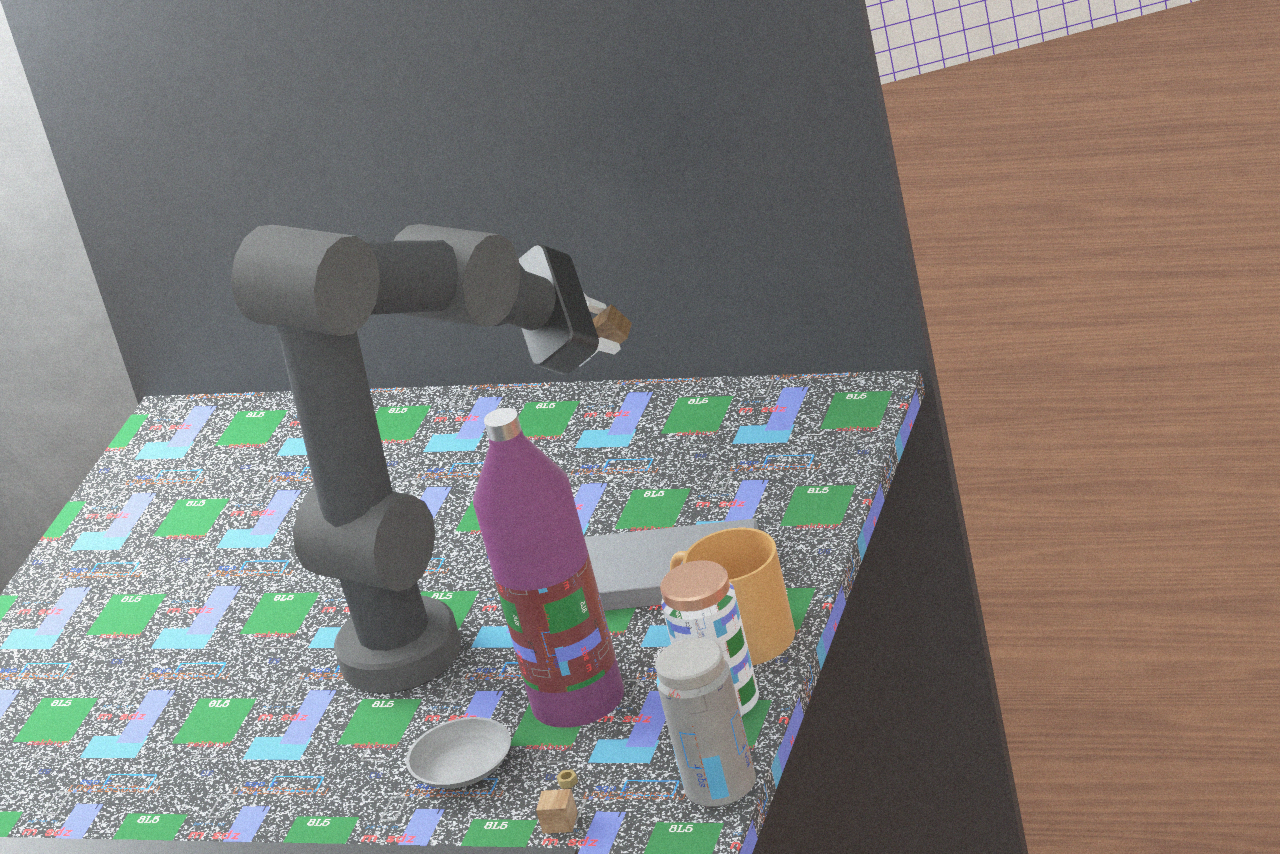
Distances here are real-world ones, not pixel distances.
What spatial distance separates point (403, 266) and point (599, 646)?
401 millimetres

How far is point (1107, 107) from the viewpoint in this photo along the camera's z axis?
567.5 centimetres

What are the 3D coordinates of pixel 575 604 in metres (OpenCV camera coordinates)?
(-0.058, 0.159, 2.892)

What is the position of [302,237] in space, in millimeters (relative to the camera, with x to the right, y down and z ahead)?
(-302, -170, 2887)

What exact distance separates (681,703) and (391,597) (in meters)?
0.401

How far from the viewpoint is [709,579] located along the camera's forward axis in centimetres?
285.5

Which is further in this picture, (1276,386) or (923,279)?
(923,279)

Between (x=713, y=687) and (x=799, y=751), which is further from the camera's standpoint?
(x=799, y=751)

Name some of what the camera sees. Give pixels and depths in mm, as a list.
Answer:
- bowl (458,752): 2950 mm

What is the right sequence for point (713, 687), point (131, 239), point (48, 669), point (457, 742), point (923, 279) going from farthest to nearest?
point (923, 279), point (131, 239), point (48, 669), point (457, 742), point (713, 687)

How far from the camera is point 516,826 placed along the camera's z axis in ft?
9.331

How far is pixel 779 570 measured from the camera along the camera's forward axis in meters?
2.962

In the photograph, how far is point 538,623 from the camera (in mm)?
2893

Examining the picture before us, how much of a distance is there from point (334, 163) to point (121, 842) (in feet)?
3.618

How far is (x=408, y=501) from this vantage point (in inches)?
118.18

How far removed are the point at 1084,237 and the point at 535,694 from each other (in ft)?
8.374

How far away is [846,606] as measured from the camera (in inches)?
140.06

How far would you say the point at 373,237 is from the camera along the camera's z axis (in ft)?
11.340
